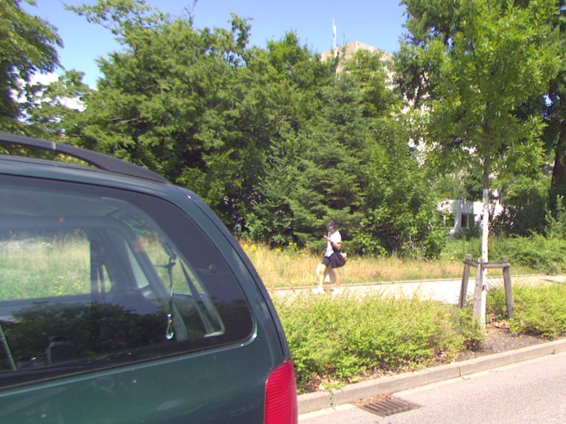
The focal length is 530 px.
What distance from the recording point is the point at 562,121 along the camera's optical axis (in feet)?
73.7

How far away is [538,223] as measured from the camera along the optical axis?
77.8 ft

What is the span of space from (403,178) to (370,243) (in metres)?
2.47

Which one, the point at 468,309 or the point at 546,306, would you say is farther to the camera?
the point at 546,306

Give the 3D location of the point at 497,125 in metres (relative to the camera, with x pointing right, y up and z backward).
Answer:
(3.25, 1.27, -7.68)

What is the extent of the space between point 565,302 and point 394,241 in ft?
36.2

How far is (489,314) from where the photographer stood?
22.7 feet

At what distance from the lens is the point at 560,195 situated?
23.5 meters

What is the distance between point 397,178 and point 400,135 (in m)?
9.78

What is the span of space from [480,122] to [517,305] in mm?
2679

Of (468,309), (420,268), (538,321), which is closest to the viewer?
(468,309)

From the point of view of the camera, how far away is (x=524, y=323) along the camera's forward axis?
7.20 meters

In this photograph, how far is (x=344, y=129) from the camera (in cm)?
1986

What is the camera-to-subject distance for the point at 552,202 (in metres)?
24.2

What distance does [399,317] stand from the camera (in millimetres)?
6240

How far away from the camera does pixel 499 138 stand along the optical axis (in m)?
8.33

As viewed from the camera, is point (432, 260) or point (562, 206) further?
point (562, 206)

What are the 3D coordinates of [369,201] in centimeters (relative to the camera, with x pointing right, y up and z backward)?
(323, 37, -1899)

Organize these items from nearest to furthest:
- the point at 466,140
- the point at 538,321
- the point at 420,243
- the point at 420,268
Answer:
the point at 538,321
the point at 466,140
the point at 420,268
the point at 420,243

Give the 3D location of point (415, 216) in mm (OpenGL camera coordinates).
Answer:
(4649, -147, -17925)

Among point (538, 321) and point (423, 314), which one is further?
point (538, 321)

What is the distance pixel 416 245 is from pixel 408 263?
1340 millimetres

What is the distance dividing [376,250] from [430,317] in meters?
12.2
